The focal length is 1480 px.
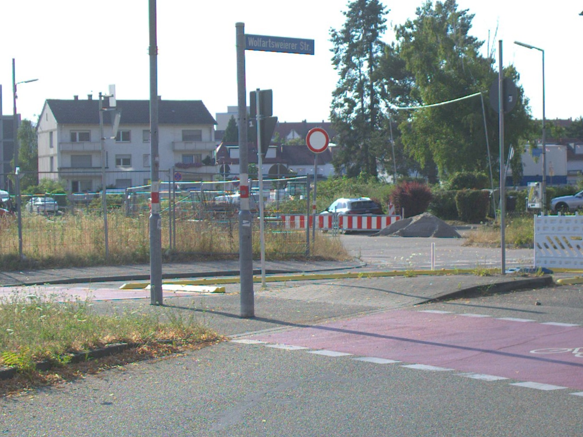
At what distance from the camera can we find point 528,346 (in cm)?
1426

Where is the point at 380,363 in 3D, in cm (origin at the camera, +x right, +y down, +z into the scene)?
(78, 126, 1294)

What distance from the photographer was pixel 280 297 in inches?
819

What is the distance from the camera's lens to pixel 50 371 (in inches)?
470

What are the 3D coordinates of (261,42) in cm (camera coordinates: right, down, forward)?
(-37, -215, 1822)

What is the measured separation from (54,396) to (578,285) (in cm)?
1286

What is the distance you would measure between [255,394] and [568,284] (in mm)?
12197

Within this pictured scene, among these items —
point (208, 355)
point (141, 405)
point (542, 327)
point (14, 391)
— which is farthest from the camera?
point (542, 327)

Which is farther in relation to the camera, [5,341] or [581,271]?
[581,271]

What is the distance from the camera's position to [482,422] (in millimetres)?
9811

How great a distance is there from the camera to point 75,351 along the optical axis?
41.4ft

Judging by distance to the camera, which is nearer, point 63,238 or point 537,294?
point 537,294

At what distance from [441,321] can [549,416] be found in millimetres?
7093

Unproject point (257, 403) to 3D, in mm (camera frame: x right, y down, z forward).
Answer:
(-242, 1319, 10631)

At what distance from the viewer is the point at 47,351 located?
12.3m

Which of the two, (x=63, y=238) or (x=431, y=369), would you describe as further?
(x=63, y=238)

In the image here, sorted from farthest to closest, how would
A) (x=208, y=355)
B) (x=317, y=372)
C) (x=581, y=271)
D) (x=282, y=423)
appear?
(x=581, y=271) > (x=208, y=355) > (x=317, y=372) > (x=282, y=423)

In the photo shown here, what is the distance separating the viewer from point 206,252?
3214cm

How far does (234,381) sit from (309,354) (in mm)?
2071

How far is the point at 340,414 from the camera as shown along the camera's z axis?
10.1 meters

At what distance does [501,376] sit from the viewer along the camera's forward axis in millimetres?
12137

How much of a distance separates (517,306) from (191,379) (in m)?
7.60

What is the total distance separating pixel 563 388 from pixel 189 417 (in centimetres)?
319
